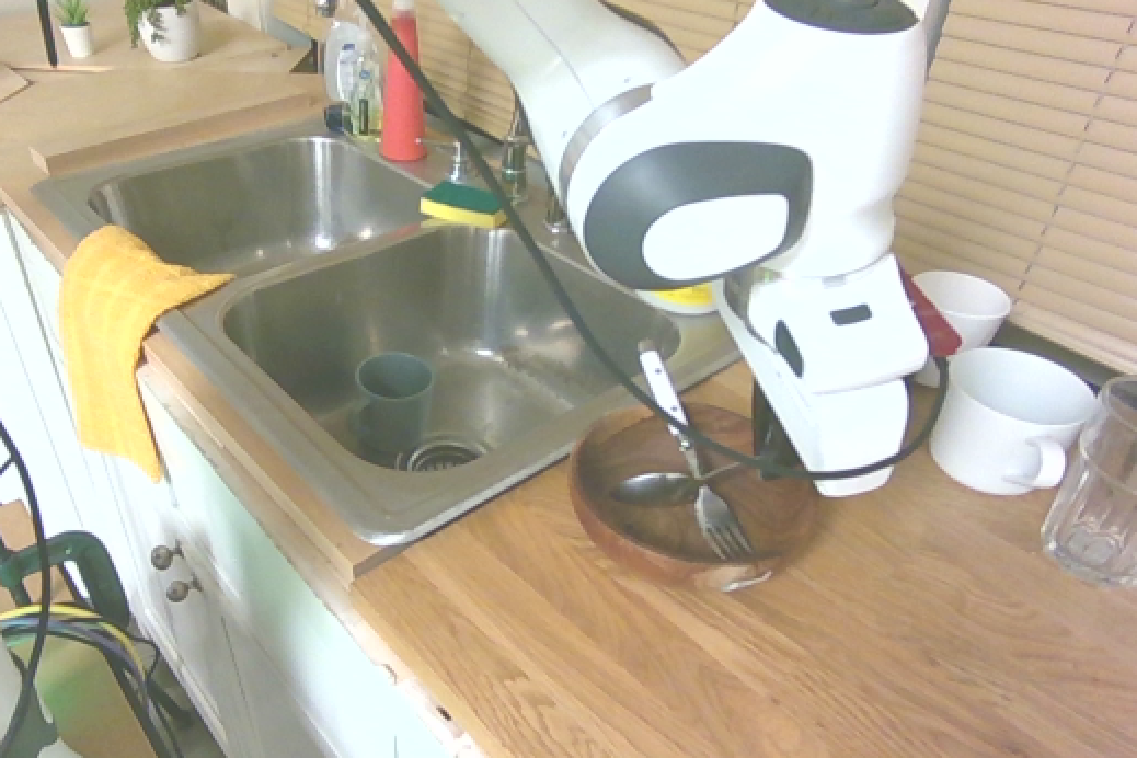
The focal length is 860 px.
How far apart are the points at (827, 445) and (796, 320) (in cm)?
6.9
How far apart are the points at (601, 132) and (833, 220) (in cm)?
12.4
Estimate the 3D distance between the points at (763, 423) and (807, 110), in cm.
25.8
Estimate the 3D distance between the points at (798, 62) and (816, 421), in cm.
18.5
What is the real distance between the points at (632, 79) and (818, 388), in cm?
18.4
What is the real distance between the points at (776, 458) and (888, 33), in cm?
29.8
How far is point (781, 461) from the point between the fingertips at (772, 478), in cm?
4.3
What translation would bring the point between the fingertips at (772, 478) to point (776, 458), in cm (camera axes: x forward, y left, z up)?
-4.2, 1.3, 1.8
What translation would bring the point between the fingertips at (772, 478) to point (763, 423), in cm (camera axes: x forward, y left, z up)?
-3.9, 2.1, 4.2
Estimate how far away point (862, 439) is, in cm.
45.9
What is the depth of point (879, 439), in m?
0.460
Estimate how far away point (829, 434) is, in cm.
45.7
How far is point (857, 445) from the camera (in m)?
0.461
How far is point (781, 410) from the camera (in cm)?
53.0
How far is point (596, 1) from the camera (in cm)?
47.3
